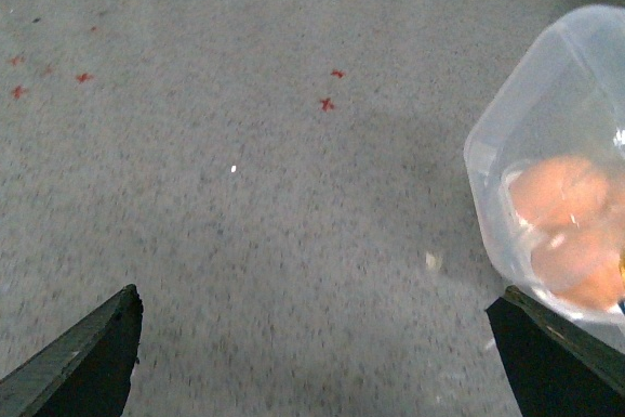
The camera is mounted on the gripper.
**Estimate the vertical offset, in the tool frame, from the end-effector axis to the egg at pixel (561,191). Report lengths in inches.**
Down 1.2 in

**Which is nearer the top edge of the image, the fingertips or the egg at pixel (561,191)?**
The egg at pixel (561,191)

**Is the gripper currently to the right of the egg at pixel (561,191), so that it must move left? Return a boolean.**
False

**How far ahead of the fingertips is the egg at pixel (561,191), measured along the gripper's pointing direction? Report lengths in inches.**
4.6 in

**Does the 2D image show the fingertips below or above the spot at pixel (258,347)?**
Above

